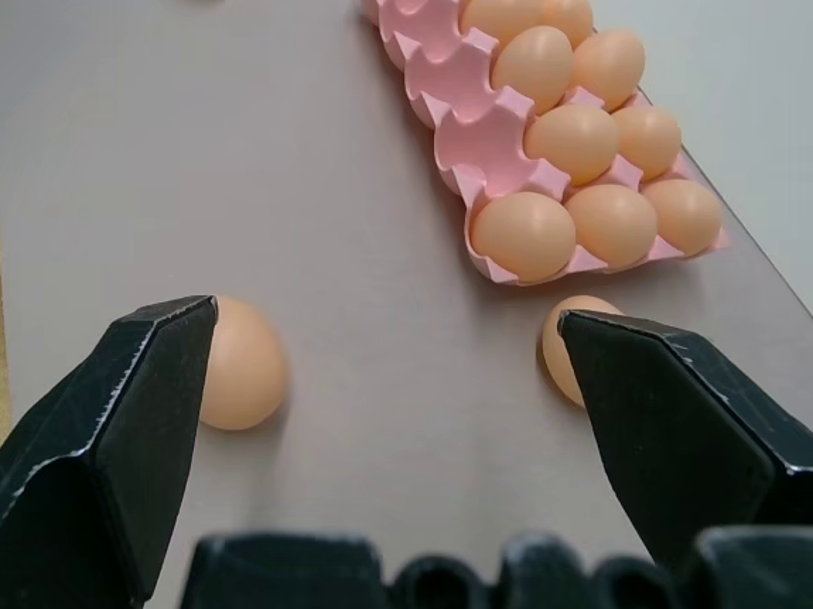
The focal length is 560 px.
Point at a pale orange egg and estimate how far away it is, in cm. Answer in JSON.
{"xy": [535, 65], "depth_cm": 28.2}
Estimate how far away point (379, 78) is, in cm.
32.1
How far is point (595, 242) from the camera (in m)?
0.243
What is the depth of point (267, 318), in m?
0.221
